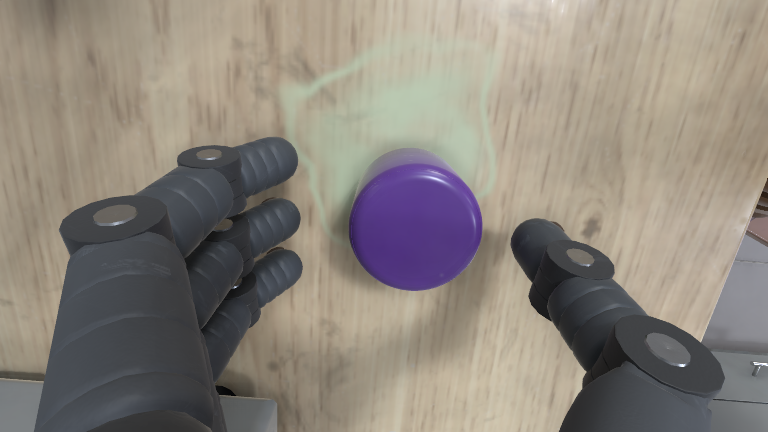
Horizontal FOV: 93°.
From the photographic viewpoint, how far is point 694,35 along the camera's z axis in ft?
0.47

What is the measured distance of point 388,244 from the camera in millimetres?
123

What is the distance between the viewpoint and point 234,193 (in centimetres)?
10.2

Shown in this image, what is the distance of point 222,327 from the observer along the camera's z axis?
110mm

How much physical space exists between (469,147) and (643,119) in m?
0.07

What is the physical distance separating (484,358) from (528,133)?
11.3 centimetres

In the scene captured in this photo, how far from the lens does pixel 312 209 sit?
0.16 m

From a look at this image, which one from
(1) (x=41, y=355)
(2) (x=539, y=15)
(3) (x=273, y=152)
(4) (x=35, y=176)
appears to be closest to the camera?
(3) (x=273, y=152)

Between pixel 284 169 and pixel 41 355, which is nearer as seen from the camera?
pixel 284 169

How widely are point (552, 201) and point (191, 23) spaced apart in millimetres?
165

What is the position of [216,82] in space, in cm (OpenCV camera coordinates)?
(-6.8, -5.4, 14.9)

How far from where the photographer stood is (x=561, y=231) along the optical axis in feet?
0.41

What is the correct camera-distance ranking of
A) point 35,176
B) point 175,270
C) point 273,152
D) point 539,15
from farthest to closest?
point 35,176 > point 539,15 > point 273,152 > point 175,270

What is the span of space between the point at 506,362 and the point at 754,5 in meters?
0.18

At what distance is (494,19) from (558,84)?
36 mm

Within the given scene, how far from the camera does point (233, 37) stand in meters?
0.14

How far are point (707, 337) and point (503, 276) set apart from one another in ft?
4.66

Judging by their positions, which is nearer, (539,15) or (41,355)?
(539,15)

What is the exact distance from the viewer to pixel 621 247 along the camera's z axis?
0.552 feet

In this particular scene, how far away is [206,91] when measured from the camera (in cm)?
15.0

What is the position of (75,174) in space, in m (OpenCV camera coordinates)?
(-0.135, -0.018, 0.160)

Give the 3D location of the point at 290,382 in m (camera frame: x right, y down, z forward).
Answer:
(-0.049, 0.088, 0.193)
